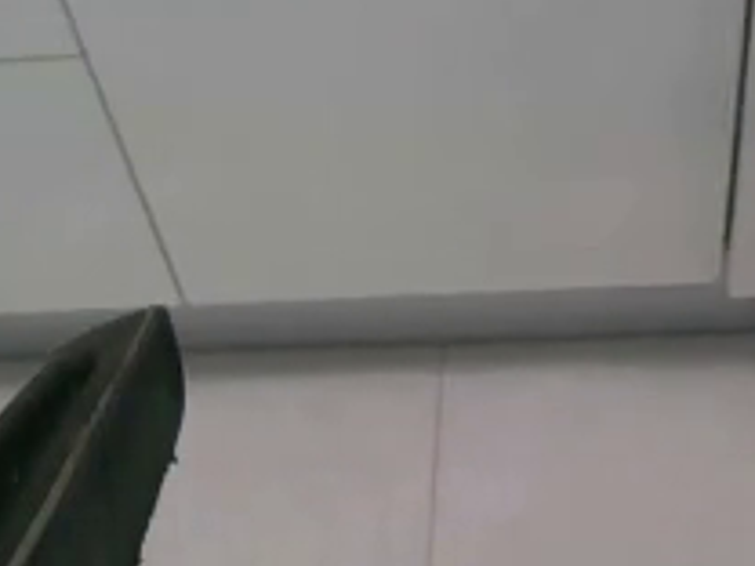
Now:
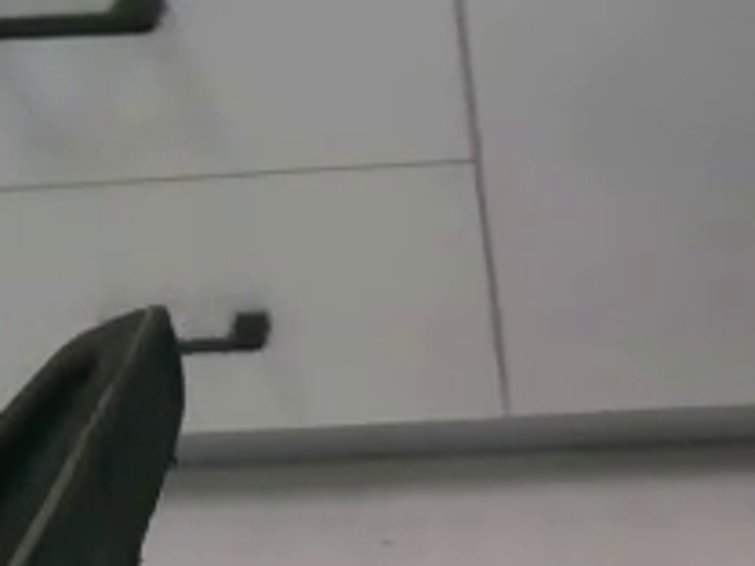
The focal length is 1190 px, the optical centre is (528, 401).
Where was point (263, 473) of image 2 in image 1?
[1, 370]
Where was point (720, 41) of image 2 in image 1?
out of view
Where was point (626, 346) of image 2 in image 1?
[274, 240]
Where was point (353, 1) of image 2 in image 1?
out of view
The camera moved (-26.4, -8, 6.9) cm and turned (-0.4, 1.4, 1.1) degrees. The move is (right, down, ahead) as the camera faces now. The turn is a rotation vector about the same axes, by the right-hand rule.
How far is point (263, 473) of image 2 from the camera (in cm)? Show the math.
Match in image 1: (1, 370)
Lens distortion: small
Corrected for the turn = (1, 370) rotated by (0.4, -1.4, -1.1) degrees = (-35, 372)
Parallax in x = -35 - 263 = -298 px
Pixels from centre = -35 - 528 = -563 px
Depth = (focal length · move right - pixels from centre · move ahead) / parallax = (1190 · (-26.4) - (-563) · 6.9) / (-298) = (-31416 - (-3884.7)) / (-298) = -27531.3 / (-298) = 92.4 cm
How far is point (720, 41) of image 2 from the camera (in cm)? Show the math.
Match in image 1: out of view, so can't triangulate
Estimated depth ≈ 58.6 cm
